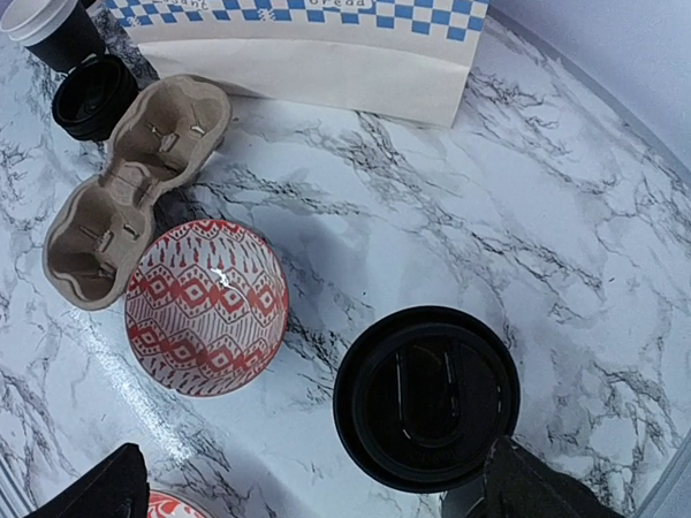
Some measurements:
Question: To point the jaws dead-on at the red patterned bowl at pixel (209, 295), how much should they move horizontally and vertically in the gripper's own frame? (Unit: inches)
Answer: left: 3.1 in / down: 2.4 in

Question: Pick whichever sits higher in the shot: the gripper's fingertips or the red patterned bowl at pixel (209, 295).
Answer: the red patterned bowl at pixel (209, 295)

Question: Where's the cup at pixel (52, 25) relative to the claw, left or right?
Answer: left

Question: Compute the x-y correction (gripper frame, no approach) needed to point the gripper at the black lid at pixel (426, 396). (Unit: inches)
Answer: right: 1.9 in / down: 1.2 in

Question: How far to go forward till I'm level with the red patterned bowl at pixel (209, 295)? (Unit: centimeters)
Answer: 19.8 cm

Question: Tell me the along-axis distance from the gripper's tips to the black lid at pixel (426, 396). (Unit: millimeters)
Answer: 58 mm

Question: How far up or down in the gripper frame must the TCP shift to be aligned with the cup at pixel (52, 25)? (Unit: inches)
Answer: up: 7.2 in

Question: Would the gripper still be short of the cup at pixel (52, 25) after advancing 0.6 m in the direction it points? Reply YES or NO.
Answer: NO

